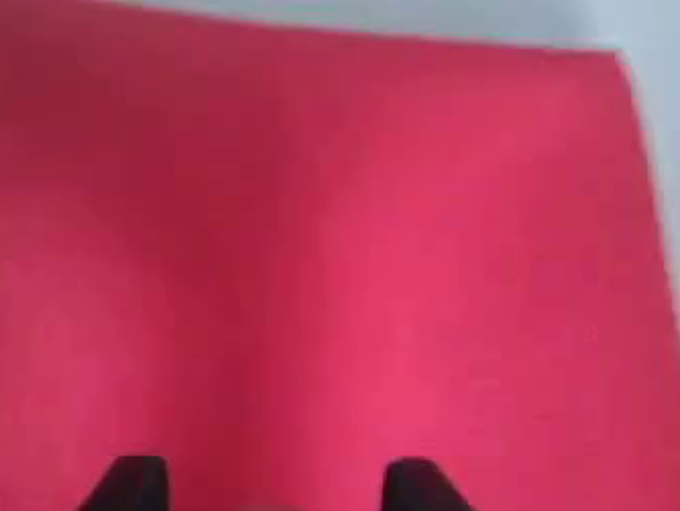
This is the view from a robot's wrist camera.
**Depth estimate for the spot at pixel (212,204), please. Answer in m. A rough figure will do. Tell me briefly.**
0.17 meters or so.

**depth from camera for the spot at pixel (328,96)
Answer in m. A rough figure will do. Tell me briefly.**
That's 0.19 meters.

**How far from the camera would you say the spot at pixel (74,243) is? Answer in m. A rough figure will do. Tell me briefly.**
The camera is 0.16 meters from the spot at pixel (74,243).

